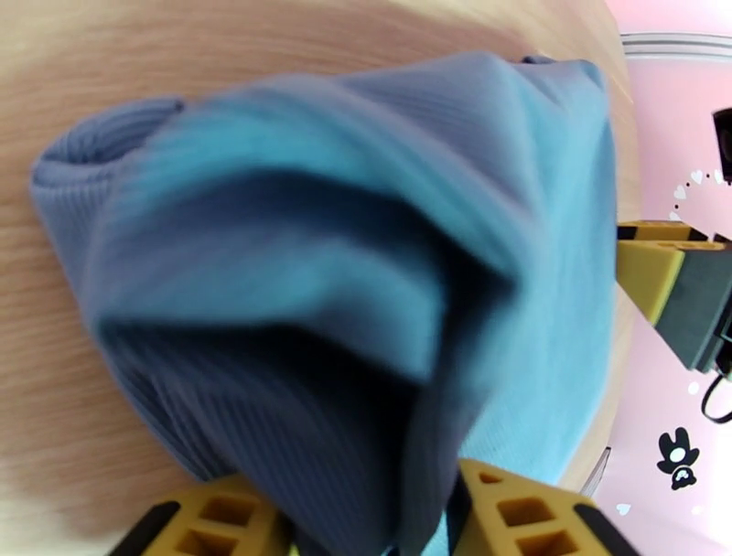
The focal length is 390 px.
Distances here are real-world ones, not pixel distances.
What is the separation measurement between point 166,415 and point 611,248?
0.604 ft

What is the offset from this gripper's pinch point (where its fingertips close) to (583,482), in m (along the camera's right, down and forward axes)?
(0.312, 0.242, 0.351)

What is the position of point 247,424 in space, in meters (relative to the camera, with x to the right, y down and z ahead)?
(-0.023, 0.026, 0.067)

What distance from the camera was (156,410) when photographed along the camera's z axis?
6.8cm

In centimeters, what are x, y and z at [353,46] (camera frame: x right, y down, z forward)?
(-0.5, -6.8, 9.3)

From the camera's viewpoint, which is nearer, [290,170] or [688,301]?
[290,170]

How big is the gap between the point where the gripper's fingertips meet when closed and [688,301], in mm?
145

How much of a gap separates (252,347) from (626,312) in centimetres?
48.4

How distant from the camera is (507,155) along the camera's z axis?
0.283 feet

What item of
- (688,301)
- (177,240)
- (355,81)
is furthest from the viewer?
(688,301)

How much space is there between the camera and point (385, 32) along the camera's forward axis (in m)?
0.100

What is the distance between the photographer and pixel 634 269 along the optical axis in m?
0.142

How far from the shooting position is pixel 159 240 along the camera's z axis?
0.061 m

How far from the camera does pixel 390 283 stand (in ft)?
0.254

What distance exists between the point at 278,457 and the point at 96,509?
5.4cm

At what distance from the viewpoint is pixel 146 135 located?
61mm

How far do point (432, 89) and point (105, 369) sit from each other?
9.8 centimetres

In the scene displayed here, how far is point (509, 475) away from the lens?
0.078 metres

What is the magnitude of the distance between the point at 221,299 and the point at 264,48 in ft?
0.199

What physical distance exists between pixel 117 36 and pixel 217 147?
39mm

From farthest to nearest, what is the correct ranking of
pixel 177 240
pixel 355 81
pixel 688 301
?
pixel 688 301 > pixel 355 81 > pixel 177 240

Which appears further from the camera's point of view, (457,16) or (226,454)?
(457,16)

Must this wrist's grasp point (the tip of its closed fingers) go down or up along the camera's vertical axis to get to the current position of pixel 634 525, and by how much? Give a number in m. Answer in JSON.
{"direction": "down", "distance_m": 0.462}

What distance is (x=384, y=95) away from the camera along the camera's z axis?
0.268ft

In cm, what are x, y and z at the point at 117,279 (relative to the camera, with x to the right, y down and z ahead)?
(-4.6, -0.1, 5.9)

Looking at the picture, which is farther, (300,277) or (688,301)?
(688,301)

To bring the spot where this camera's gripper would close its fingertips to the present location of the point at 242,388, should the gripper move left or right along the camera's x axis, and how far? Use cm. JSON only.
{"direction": "left", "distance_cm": 2.6}
